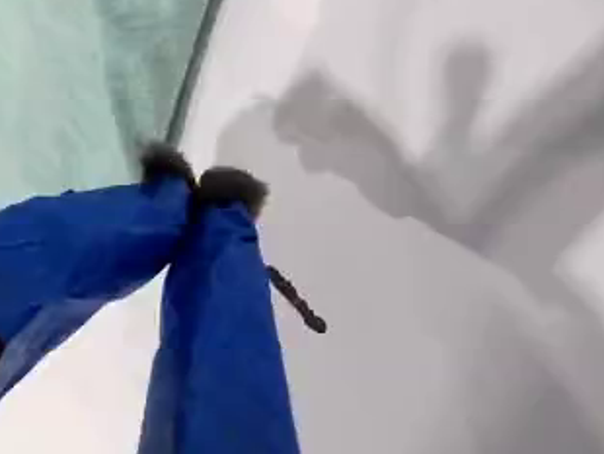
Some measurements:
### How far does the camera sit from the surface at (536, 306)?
About 141 millimeters

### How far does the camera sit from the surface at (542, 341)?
About 141 millimeters

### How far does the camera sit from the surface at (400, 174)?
About 150 millimeters

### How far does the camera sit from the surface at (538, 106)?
About 136 millimeters

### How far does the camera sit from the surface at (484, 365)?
About 147 millimeters

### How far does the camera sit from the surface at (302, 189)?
About 160 millimeters

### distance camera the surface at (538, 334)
About 141 millimeters

